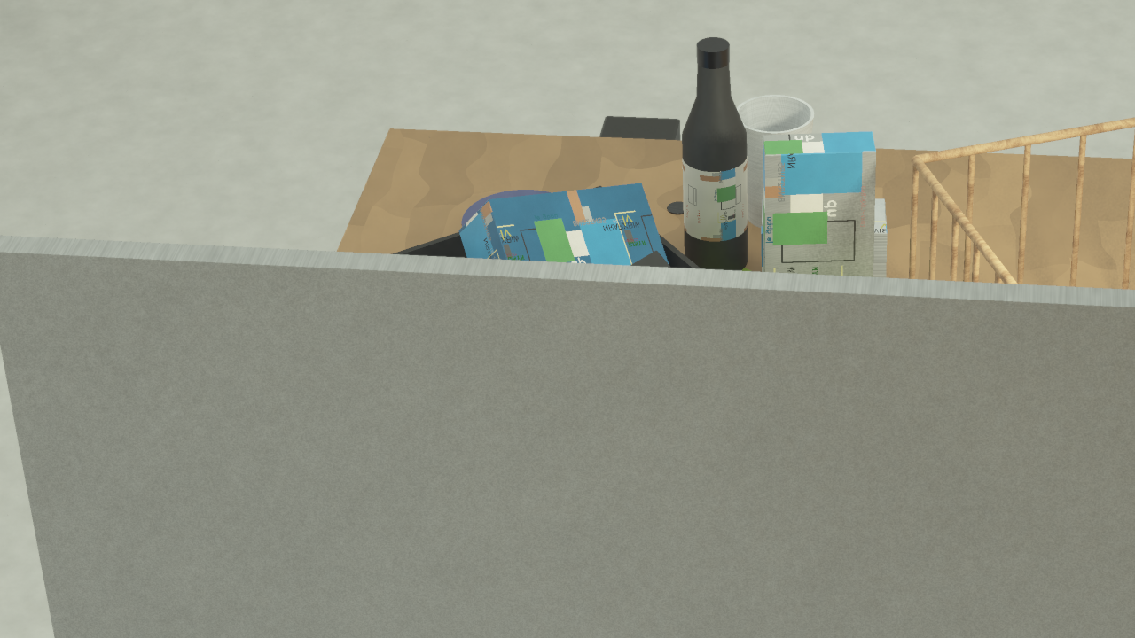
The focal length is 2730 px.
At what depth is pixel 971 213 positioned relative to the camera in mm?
2386

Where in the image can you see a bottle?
(715, 167)

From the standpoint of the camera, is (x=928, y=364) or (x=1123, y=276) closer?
(x=928, y=364)

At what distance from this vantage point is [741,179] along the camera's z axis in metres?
2.538

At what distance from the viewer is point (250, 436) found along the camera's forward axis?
5.913 ft

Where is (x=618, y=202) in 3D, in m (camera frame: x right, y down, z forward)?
(0.046, -0.105, 2.469)

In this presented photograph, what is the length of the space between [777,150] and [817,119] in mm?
2327

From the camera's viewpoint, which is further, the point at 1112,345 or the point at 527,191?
the point at 527,191

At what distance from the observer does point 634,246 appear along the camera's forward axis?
2.457 metres

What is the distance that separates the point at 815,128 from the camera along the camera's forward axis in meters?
4.671

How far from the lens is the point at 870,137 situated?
240.6 cm

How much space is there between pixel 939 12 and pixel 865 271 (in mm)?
2649

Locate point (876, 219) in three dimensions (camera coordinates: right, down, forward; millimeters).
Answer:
(284, -92, 2514)

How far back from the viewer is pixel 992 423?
1.705 m

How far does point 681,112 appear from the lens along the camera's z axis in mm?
4741

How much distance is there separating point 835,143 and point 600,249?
0.229 m

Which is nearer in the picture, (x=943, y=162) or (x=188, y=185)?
(x=943, y=162)

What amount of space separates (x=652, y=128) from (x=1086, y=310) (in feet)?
8.246
